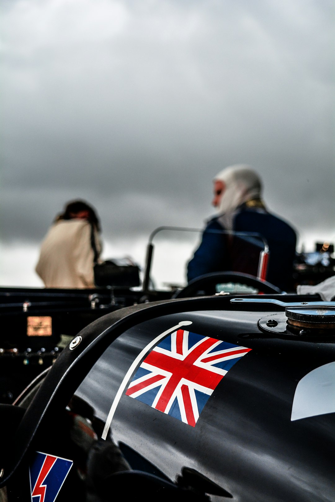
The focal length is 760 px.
> how wide would u say the man wearing white helmet at x=243, y=219 is
Use m. Number only.
0.51
